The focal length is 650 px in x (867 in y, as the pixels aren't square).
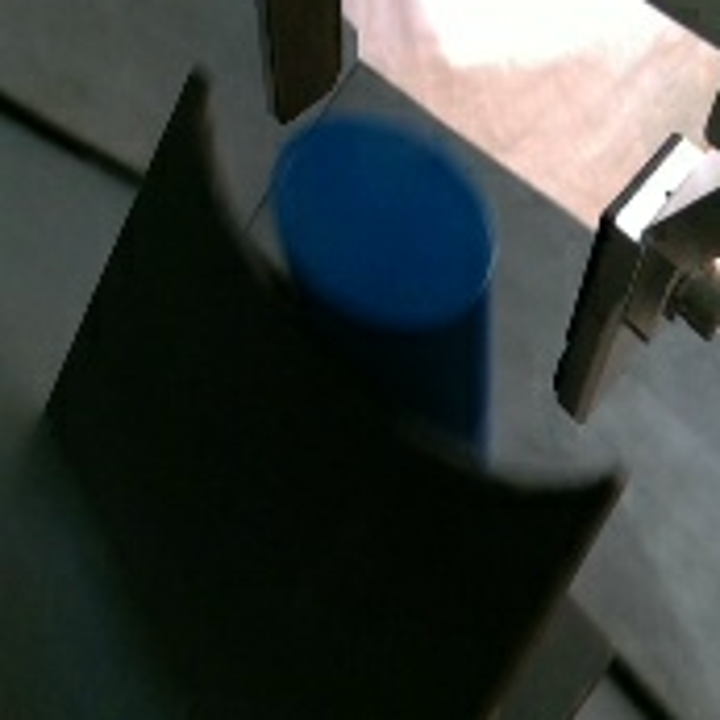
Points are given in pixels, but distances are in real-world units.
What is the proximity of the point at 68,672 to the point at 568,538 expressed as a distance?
8.7 cm

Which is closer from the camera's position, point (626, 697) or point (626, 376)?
point (626, 697)

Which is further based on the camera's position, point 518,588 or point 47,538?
point 47,538

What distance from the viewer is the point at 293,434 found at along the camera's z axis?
0.123m

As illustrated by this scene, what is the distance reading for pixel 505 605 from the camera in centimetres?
9.7

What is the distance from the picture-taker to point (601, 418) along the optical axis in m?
0.367

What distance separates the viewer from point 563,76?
0.580m

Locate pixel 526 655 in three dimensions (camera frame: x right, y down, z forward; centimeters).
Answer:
(2.5, 3.3, 9.7)

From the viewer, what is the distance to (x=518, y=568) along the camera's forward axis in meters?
0.097

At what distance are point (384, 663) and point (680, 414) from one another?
0.319 metres

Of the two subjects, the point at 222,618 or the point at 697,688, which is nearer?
the point at 222,618

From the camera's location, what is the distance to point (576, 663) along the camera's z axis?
0.178 m

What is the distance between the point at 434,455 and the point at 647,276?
1.70 inches

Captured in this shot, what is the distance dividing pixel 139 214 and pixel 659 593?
271 millimetres

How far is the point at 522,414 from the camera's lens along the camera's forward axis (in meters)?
0.368

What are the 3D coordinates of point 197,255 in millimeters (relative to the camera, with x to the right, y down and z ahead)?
(-35, -17, 144)

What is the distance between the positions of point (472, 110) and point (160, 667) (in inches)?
22.18

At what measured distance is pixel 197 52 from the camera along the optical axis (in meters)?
0.438

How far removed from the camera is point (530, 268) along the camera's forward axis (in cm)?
43.9

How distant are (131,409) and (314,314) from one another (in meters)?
0.053

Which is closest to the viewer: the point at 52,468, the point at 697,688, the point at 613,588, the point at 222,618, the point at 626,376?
the point at 222,618

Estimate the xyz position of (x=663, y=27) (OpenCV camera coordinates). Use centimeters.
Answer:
(25.9, -21.3, 53.9)

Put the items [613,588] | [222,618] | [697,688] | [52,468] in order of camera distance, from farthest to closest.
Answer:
[613,588] → [697,688] → [52,468] → [222,618]
